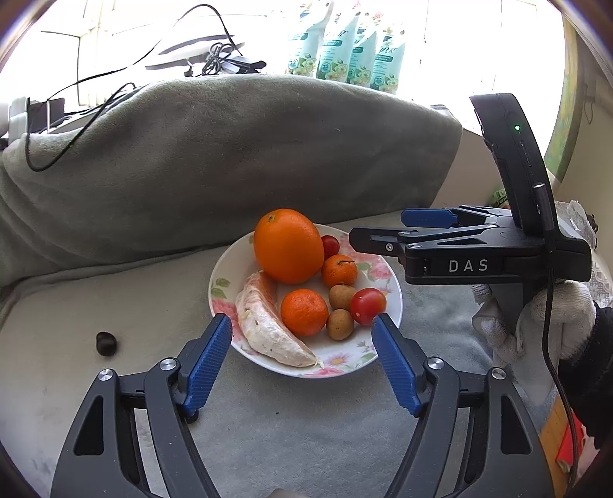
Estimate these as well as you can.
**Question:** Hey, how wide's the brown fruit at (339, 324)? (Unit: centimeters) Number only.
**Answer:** 2.4

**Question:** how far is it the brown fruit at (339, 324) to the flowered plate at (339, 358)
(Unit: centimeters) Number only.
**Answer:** 3.1

